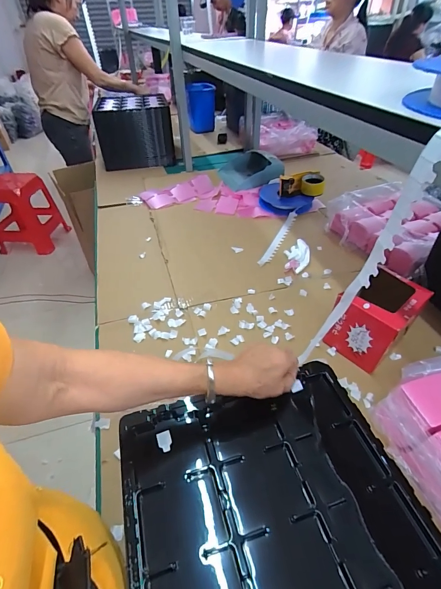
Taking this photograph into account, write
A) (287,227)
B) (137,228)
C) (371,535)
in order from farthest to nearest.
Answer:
1. (137,228)
2. (287,227)
3. (371,535)

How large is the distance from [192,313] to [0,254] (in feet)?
7.41

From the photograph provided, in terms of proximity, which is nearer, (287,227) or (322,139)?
(287,227)

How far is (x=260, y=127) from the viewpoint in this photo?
5.086ft

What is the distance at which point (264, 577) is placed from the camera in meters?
0.36

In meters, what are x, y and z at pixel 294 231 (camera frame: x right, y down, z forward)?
(0.249, -0.210, 1.047)

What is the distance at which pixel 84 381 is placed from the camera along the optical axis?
1.114 feet

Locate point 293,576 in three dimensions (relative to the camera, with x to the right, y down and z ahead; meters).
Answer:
(0.084, 0.321, 0.355)

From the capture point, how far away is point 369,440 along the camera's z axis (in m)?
0.43

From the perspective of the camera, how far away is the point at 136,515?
365 millimetres

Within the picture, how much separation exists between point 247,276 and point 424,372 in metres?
0.49

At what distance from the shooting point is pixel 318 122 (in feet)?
5.77

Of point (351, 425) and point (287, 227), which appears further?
point (287, 227)

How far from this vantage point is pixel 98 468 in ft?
1.69

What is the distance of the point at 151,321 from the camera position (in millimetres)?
766

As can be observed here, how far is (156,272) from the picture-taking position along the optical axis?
1224mm

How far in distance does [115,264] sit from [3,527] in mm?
1134

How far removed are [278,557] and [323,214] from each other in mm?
1026

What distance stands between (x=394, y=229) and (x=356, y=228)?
2.273 feet

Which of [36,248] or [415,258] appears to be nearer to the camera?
[415,258]

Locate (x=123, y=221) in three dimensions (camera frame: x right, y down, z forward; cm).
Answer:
(-38.6, -29.1, 124.2)

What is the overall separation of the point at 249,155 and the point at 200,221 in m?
0.50

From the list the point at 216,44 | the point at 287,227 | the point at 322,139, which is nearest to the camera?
the point at 287,227
